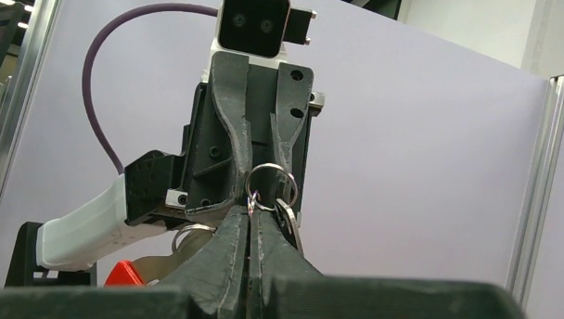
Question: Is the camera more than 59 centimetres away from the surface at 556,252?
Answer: yep

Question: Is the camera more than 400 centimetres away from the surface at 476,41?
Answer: nope

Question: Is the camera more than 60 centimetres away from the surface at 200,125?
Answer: nope

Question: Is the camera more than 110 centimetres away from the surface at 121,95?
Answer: nope

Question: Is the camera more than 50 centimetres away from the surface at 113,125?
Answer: yep

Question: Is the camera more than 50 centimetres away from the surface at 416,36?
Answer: yep

